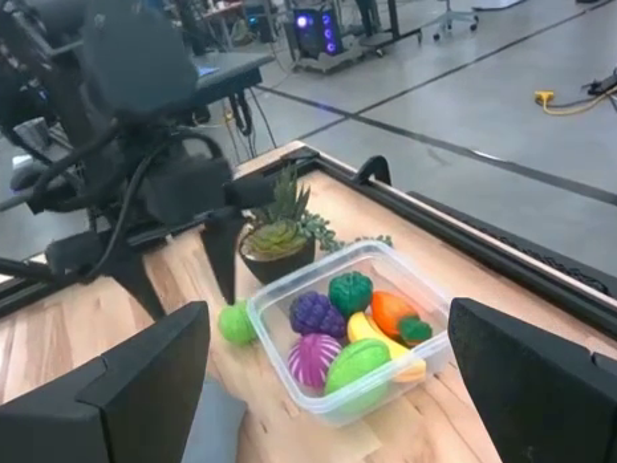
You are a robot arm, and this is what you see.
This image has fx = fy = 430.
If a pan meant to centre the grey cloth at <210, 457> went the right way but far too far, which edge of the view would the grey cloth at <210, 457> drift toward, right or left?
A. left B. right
B. right
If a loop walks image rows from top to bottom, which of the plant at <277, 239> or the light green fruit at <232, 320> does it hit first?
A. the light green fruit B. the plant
B. the plant
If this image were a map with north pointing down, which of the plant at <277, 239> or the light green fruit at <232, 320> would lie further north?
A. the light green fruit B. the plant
A. the light green fruit
